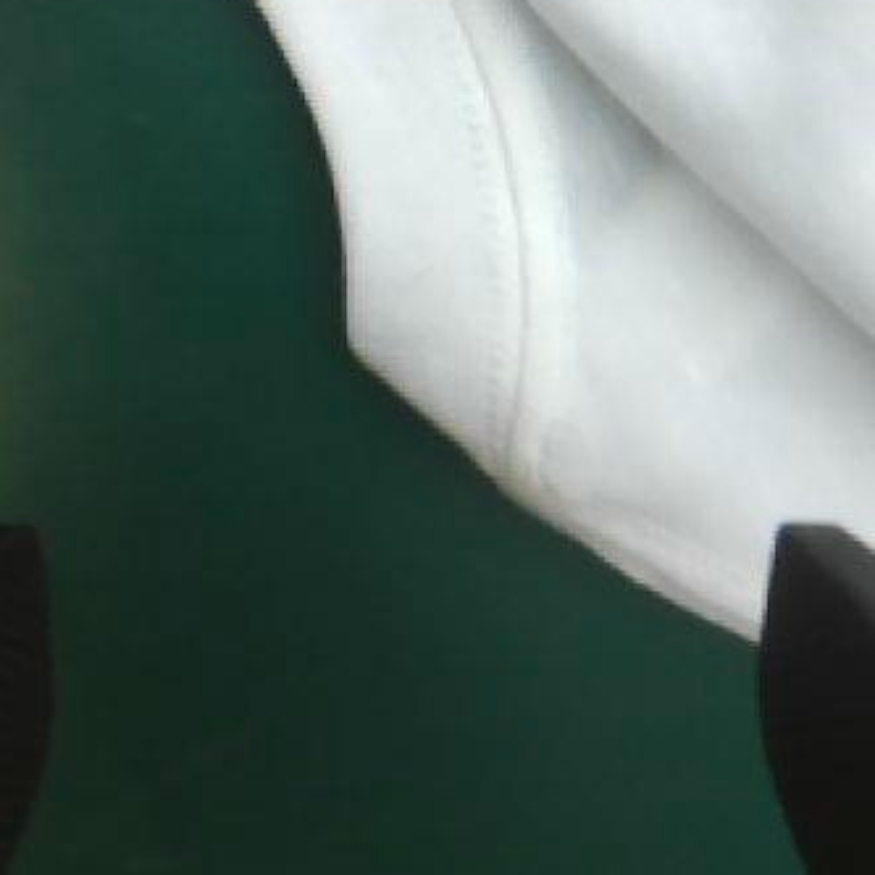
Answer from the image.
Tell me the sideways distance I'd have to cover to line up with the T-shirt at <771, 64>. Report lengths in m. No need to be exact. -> Right by 0.04 m.
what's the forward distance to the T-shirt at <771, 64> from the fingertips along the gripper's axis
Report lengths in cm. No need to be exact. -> 5 cm.
